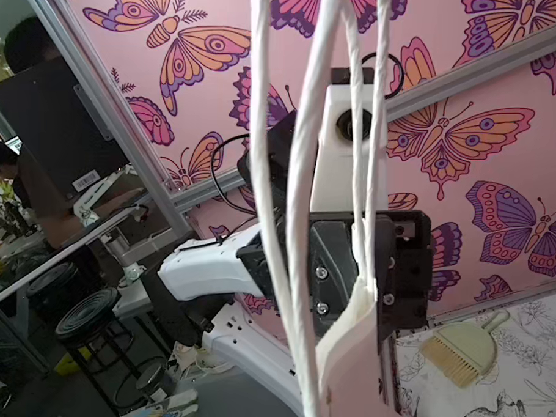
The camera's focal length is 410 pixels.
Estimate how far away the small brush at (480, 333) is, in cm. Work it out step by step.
Physical size ≈ 15.4 cm
Endpoints: (441, 371), (504, 311)
Size in pixels = √((504 − 441)² + (371 − 311)²) = 87 px
Distance from the camera = focal length × physical size / size in pixels = 410 × 15.4 / 87 = 72.6 cm
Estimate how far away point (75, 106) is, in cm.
80.9
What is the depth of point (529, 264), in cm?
79.0
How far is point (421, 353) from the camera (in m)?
0.75
